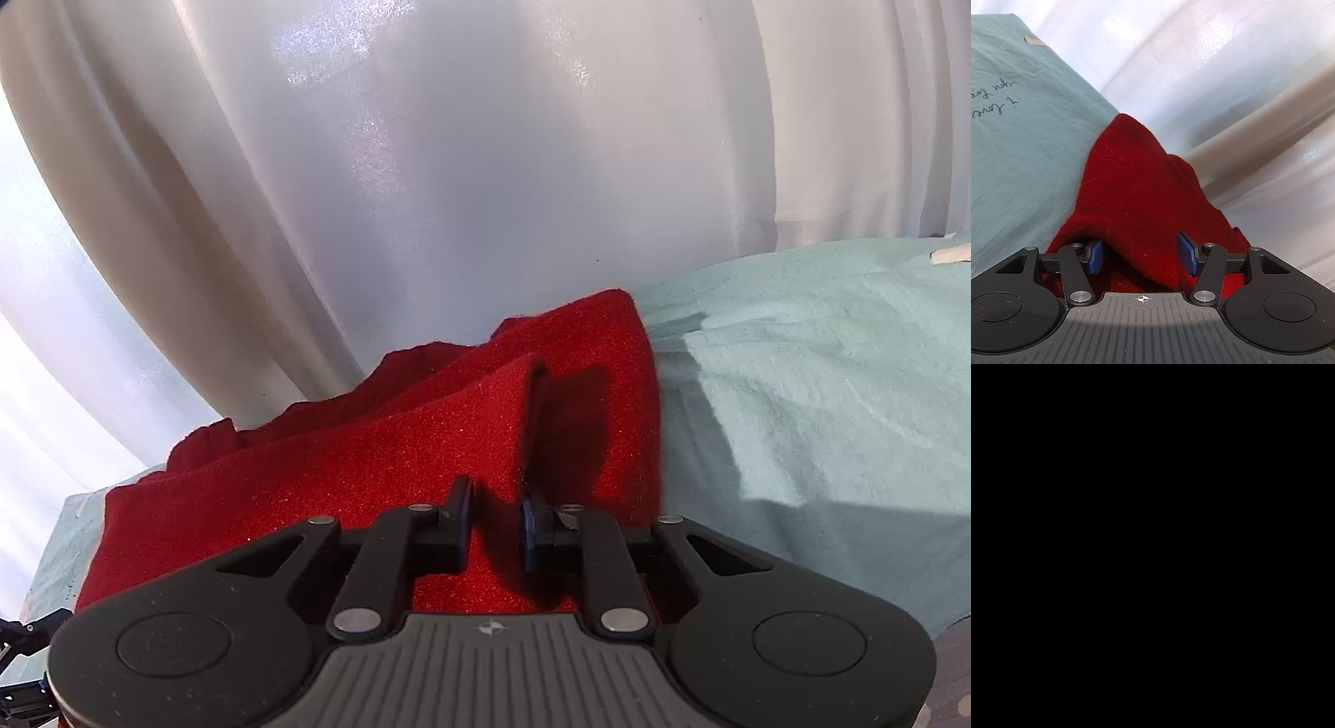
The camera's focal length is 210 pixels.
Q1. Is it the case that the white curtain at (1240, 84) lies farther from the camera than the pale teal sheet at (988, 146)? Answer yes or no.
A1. Yes

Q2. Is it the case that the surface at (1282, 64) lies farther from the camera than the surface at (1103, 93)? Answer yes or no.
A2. No

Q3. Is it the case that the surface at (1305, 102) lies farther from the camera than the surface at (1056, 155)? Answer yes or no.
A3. Yes

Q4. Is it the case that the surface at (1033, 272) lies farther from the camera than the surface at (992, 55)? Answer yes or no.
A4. No

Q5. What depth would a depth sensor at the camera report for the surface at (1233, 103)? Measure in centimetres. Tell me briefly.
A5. About 29.7 centimetres.

